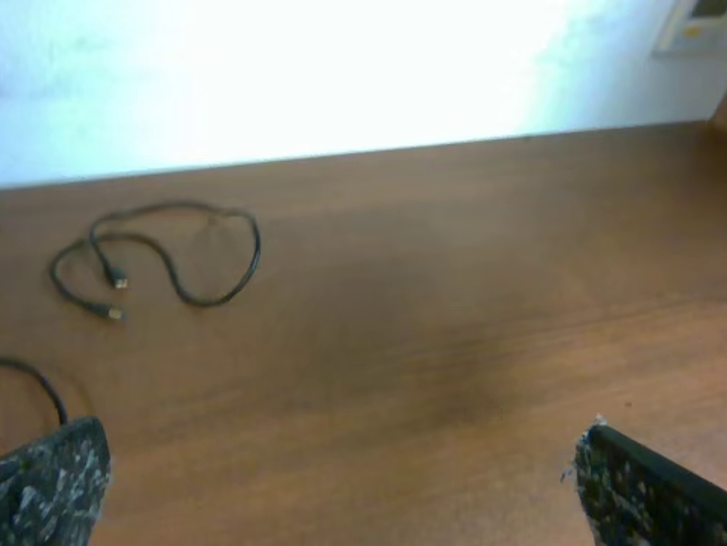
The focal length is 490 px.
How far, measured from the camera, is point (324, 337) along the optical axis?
1.615ft

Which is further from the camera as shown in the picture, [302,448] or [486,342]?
[486,342]

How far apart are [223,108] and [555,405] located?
545 mm

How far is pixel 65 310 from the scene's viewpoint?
19.09 inches

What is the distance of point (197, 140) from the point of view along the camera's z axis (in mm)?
678

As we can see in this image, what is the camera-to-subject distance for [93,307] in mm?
489

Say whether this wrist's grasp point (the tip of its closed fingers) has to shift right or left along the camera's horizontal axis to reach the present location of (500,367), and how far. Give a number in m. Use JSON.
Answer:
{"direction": "right", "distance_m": 0.137}

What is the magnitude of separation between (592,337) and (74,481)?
0.532 metres

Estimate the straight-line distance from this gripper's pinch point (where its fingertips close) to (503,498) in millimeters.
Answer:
345

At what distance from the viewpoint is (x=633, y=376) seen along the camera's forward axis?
0.491 metres

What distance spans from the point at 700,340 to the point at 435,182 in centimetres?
38.3

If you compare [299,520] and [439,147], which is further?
[439,147]

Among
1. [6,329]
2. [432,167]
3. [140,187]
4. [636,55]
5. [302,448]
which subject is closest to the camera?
[302,448]

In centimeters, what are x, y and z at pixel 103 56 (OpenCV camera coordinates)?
(-30.8, -25.6, 57.4)

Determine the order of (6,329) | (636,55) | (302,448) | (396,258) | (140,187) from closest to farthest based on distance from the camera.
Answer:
(302,448) < (6,329) < (396,258) < (140,187) < (636,55)

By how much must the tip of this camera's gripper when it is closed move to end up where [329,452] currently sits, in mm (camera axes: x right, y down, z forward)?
(-25, 113, 307)

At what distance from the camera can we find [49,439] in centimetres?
7.8

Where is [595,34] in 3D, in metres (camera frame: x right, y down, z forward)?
(0.373, -0.383, 0.790)

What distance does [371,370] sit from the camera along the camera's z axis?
0.468 meters

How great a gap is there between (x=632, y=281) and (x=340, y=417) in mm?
404

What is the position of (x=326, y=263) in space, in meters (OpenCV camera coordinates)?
(-0.044, -0.011, 0.574)

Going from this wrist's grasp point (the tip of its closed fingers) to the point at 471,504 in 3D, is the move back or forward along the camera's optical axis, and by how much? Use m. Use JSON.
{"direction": "forward", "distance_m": 0.287}

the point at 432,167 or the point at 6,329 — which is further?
the point at 432,167

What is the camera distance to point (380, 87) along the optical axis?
28.43 inches

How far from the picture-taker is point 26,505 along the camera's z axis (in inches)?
2.74

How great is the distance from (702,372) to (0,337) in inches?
27.17

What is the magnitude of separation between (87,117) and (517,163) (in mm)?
624
